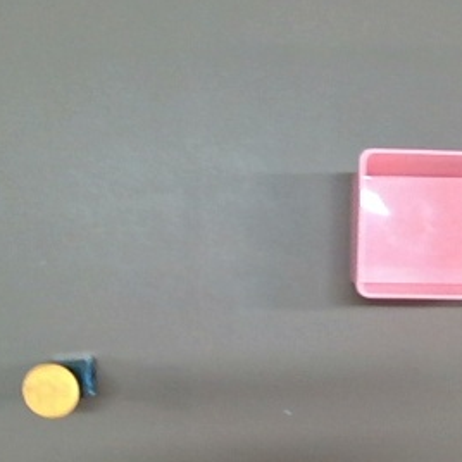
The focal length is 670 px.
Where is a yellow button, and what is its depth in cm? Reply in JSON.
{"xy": [50, 388], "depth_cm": 47.3}
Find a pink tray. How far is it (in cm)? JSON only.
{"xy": [452, 224], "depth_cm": 56.4}
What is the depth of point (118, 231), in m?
0.548
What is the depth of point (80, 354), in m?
0.553
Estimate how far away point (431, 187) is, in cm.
56.0
